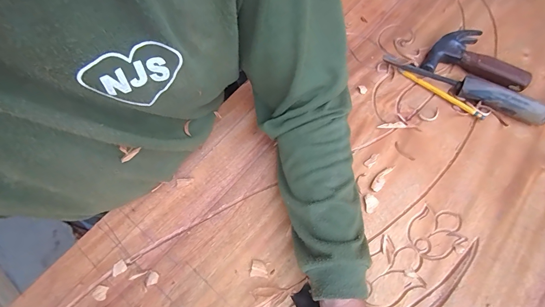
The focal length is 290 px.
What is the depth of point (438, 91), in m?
0.45
